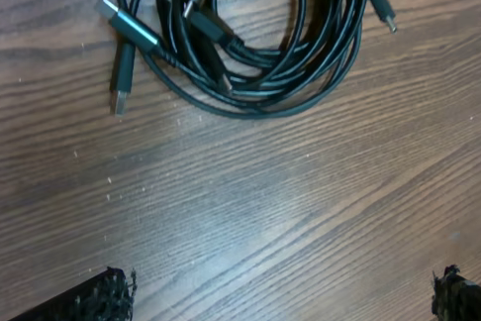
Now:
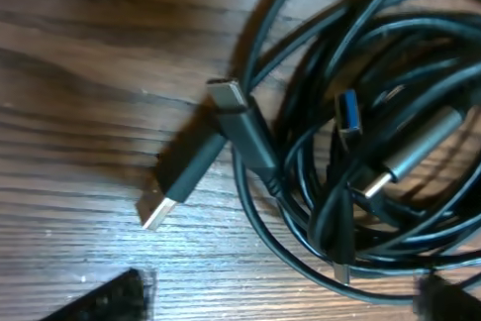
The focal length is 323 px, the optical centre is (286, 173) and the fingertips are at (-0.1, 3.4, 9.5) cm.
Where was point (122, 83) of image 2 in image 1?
[69, 44]
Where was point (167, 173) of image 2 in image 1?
[114, 81]
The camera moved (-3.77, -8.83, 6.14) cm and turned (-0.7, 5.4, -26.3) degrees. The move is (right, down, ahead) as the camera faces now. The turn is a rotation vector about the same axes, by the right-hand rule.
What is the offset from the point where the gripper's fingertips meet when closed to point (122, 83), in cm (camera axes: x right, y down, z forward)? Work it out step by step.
In image 1: (69, 44)
Lens distortion: small
With the camera's turn undone = (69, 44) rotated by (0.7, -5.4, 26.3) degrees = (110, -64)
Shift in y = -64 − 83 = -147 px
Pixels from centre = -64 − 173 = -237 px
Depth = (focal length × move down − pixels from centre × move ahead) ÷ shift = (323 × (-8.83) − (-237) × 6.14) ÷ (-147) = (-2852.09 − (-1455.18)) ÷ (-147) = -1396.91 ÷ (-147) = 9.5 cm
Right of the camera = (x − centre x) × depth ÷ focal length = (122 − 286) × 9.5 ÷ 323 = -4.8 cm
Down from the camera = (y − centre y) × depth ÷ focal length = (83 − 173) × 9.5 ÷ 323 = -2.6 cm
From the fingertips = (right, down, depth) − fingertips = (-4.8, -2.6, 9.5) − (-0.1, 3.4, 9.5) = (-4.7, -6.0, 0.0) cm
Would closing now pinch that exact spot? no
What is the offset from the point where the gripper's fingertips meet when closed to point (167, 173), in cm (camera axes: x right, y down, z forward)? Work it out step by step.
In image 1: (114, 81)
Lens distortion: small
With the camera's turn undone = (114, 81) rotated by (0.7, -5.4, 26.3) degrees = (137, -5)
Shift in y = -5 − 173 = -178 px
Pixels from centre = -5 − 173 = -178 px
Depth = (focal length × move down − pixels from centre × move ahead) ÷ shift = (323 × (-8.83) − (-178) × 6.14) ÷ (-178) = (-2852.09 − (-1092.92)) ÷ (-178) = -1759.17 ÷ (-178) = 9.9 cm
Right of the camera = (x − centre x) × depth ÷ focal length = (167 − 286) × 9.9 ÷ 323 = -3.6 cm
Down from the camera = (y − centre y) × depth ÷ focal length = (173 − 173) × 9.9 ÷ 323 = 0.0 cm
From the fingertips = (right, down, depth) − fingertips = (-3.6, 0.0, 9.9) − (-0.1, 3.4, 9.5) = (-3.5, -3.4, 0.4) cm
Would closing now pinch that exact spot? no
